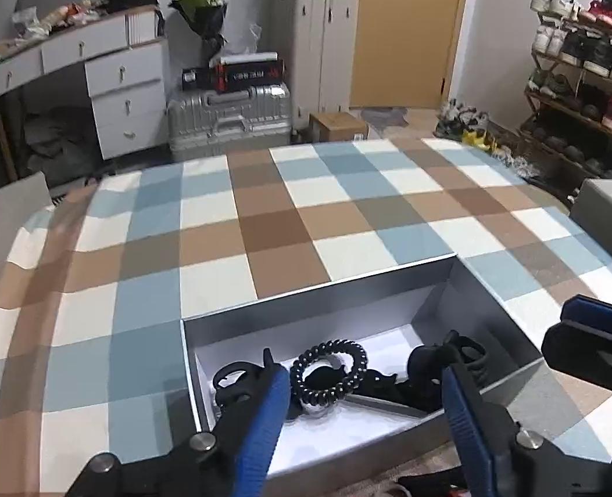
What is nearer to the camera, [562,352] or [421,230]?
[562,352]

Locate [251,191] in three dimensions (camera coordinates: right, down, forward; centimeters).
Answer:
(-6.6, -6.8, 41.9)

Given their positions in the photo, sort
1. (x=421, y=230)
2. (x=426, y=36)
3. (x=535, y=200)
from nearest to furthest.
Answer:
(x=421, y=230) < (x=535, y=200) < (x=426, y=36)

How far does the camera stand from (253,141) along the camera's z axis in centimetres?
133.3

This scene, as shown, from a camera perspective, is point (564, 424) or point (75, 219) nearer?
point (564, 424)

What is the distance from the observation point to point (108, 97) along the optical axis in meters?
1.25

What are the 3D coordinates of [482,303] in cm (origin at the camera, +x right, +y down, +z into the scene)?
(11.1, 3.4, 20.4)

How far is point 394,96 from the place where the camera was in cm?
213.0

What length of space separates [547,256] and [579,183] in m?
1.26

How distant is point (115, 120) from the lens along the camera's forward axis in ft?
4.34

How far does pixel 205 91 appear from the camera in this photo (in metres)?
1.23

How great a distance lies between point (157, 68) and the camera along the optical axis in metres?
1.26

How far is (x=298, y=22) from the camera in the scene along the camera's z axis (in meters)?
1.26

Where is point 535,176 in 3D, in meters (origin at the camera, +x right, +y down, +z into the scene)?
(0.966, -0.337, 1.289)

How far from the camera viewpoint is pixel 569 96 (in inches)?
43.56

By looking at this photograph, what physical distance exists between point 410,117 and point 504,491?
223.8 cm

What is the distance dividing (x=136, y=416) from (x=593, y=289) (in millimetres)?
425

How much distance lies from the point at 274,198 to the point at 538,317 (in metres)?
0.30

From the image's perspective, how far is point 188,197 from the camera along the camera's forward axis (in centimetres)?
41.2

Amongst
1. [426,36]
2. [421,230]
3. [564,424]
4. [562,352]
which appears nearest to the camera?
[562,352]

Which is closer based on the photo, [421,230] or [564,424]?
[564,424]

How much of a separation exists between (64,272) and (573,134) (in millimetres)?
1760

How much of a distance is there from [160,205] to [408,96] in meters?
2.16
